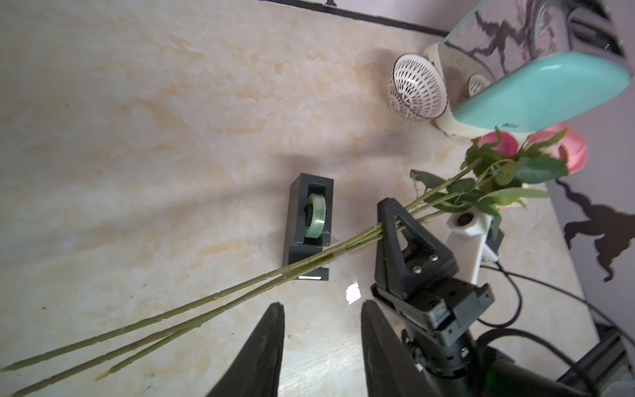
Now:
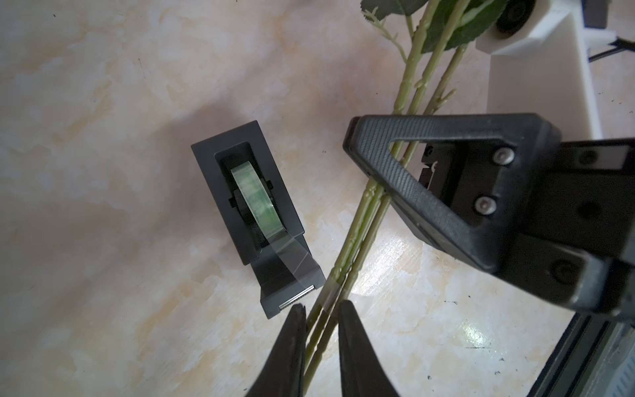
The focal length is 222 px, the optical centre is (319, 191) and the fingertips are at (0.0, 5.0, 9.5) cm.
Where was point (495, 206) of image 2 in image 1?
[420, 271]
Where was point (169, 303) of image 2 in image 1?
[225, 245]
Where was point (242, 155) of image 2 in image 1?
[320, 190]
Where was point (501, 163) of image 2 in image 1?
[431, 259]
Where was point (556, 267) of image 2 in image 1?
[431, 302]
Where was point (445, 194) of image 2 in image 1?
[405, 259]
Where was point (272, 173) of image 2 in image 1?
[329, 207]
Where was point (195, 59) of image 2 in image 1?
[309, 133]
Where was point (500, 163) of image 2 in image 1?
[430, 259]
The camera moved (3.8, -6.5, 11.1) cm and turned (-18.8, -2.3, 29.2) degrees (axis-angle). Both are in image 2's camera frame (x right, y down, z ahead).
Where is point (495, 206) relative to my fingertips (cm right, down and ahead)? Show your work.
Match in image 1: (420, 271)
Lens distortion: small, but non-square pixels can throw off triangulation
Estimated depth ≈ 9.2 cm
Right of the camera = (x − centre x) × depth ÷ focal length = (495 − 319) × 9.2 ÷ 222 = 7.3 cm
Down from the camera = (y − centre y) × depth ÷ focal length = (206 − 191) × 9.2 ÷ 222 = 0.6 cm
From the fingertips = (right, down, depth) − fingertips = (7.3, 0.6, 9.2) − (0.0, 5.0, 9.5) = (7.3, -4.4, -0.3) cm
If I closed now, would that point be between the fingertips? no
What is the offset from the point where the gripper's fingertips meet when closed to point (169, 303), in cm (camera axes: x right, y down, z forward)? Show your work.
Match in image 1: (225, 245)
Lens distortion: small
Corrected for the turn = (225, 245) rotated by (18.8, 2.3, -29.2) degrees = (258, 208)
Parallax in y = 208 − 303 = -95 px
Pixels from centre = 208 − 191 = 17 px
Depth = (focal length × move down − pixels from centre × move ahead) ÷ parallax = (222 × (-6.5) − 17 × 11.1) ÷ (-95) = (-1443 − 188.7) ÷ (-95) = -1631.7 ÷ (-95) = 17.2 cm
Right of the camera ≈ -11.6 cm
Down from the camera ≈ 8.2 cm
From the fingertips = (right, down, depth) − fingertips = (-11.6, 8.2, 17.2) − (0.0, 5.0, 9.5) = (-11.6, 3.2, 7.7) cm
If I closed now, would that point be between the fingertips? no
